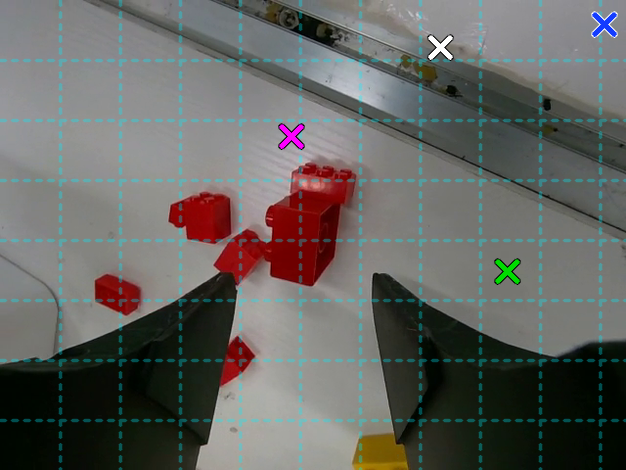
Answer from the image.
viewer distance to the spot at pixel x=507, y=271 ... 0.158 m.
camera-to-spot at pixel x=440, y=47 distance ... 0.137 m.
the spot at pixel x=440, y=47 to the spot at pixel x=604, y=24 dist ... 0.049 m.
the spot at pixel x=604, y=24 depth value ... 0.120 m.
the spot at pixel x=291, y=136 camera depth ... 0.168 m.
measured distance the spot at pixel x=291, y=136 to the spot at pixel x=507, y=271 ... 0.108 m.
